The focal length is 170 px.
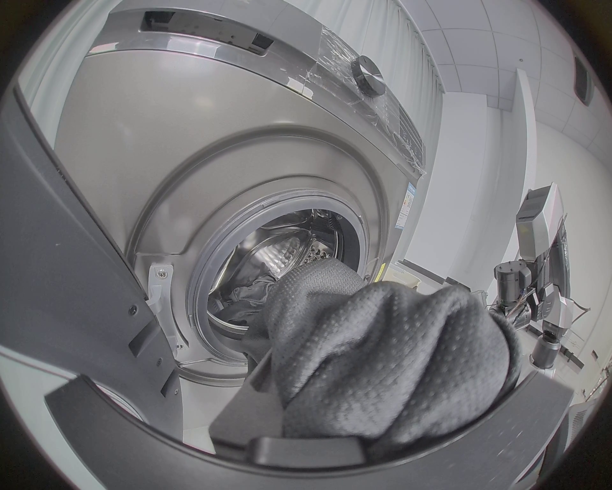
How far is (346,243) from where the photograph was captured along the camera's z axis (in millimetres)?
335

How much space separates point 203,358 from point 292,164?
0.954 ft

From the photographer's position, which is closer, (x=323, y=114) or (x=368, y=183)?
(x=323, y=114)

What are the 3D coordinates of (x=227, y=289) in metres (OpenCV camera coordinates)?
(-0.255, 0.144, 0.500)

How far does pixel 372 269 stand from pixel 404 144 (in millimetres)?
274

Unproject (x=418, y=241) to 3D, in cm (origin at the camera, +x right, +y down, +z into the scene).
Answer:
(163.1, -5.1, 211.1)

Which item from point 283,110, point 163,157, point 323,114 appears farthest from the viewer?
point 323,114

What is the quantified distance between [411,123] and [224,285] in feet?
2.136

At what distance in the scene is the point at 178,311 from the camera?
0.145 m

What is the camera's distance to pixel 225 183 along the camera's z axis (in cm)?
13.5

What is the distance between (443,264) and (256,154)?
2.634 m

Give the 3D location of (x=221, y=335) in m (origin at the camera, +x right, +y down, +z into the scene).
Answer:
(-0.146, 0.157, 0.246)

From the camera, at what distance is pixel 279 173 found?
0.162 meters

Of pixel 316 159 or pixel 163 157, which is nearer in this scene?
pixel 163 157

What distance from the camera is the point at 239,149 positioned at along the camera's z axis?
12.7 cm

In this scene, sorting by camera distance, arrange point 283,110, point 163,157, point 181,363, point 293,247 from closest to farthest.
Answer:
point 163,157, point 283,110, point 181,363, point 293,247

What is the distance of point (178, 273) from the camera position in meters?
0.136

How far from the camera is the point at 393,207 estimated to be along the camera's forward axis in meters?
0.312

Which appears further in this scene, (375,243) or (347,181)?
(375,243)

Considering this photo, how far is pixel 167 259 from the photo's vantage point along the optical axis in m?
0.127

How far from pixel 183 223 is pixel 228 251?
5.0cm

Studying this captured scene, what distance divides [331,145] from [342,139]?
0.050 ft

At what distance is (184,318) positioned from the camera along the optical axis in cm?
15.2
